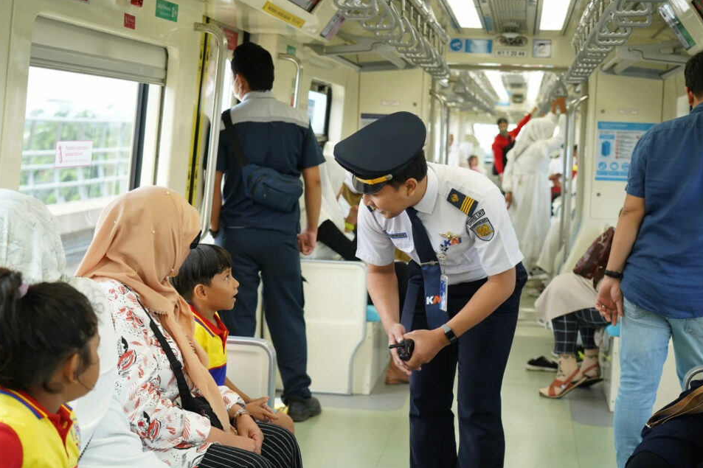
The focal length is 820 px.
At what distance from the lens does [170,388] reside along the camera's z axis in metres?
2.27

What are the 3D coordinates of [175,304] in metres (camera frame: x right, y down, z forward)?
(-0.51, 0.21, 2.40)

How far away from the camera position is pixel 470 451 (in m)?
2.79

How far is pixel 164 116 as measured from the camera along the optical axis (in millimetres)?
3954

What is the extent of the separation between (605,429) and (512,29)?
3474mm

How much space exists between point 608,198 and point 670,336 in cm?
349

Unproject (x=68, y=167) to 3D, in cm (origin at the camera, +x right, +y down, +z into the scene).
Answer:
(-117, -27, 339)

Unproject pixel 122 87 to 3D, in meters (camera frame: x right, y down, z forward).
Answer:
(-1.06, -0.68, 3.80)

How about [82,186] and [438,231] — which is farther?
[82,186]

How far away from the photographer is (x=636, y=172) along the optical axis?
10.5ft

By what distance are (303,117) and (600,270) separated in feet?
5.87

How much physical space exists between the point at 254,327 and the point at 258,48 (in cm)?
144

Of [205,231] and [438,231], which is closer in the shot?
[438,231]

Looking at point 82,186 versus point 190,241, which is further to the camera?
point 82,186

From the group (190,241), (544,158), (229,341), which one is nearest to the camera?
(190,241)

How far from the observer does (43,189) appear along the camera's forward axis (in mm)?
3224

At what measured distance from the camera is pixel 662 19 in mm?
5852

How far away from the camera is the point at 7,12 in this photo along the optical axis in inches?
105

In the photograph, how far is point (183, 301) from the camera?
249 cm

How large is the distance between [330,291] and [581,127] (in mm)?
3332

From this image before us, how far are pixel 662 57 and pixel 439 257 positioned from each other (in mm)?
3376

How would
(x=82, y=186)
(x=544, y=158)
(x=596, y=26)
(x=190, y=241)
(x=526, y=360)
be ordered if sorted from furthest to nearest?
(x=544, y=158), (x=526, y=360), (x=596, y=26), (x=82, y=186), (x=190, y=241)

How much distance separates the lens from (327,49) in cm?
562
